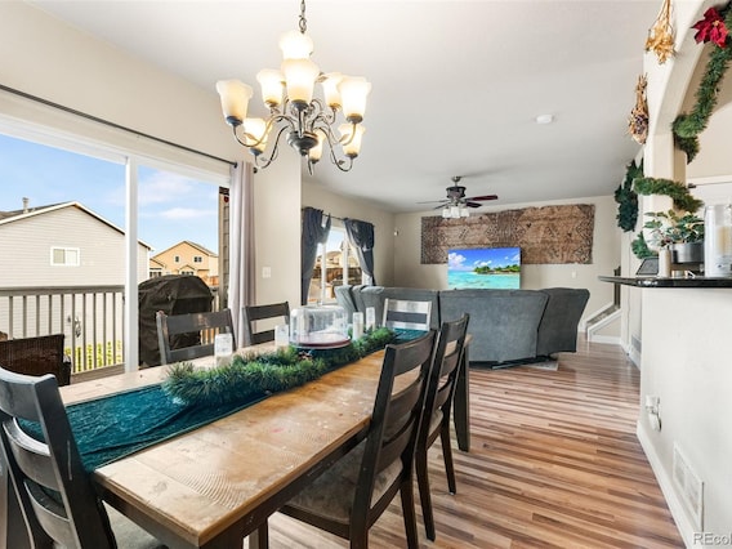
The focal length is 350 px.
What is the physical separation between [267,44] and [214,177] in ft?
4.13

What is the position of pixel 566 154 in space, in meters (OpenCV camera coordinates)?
(2.41, -1.45, 4.28)

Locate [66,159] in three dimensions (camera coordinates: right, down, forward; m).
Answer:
(-1.99, -0.77, 2.34)

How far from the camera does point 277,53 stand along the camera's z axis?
2375mm

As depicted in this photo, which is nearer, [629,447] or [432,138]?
[629,447]

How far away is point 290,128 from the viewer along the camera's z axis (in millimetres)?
1882

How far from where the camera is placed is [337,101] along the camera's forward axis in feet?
6.22

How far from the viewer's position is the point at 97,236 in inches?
101

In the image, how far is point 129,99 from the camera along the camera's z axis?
246 cm

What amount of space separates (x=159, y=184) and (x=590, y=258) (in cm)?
689

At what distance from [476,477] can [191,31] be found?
3.17 m

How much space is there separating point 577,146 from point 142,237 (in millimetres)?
4491

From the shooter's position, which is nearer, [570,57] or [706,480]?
[706,480]

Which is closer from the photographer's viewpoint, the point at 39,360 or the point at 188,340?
the point at 39,360

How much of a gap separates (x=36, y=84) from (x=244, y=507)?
2.63 meters

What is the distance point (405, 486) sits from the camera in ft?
4.52

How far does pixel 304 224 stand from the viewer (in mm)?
5681

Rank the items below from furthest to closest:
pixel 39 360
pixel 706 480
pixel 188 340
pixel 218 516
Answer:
pixel 188 340, pixel 39 360, pixel 706 480, pixel 218 516

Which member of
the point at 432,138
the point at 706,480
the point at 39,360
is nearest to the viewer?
the point at 706,480

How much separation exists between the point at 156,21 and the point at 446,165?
359cm

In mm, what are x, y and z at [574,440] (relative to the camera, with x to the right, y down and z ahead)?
(1438, 1146, 2458)

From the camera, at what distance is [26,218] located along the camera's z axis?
88.0 inches

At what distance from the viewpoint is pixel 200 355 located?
6.08ft
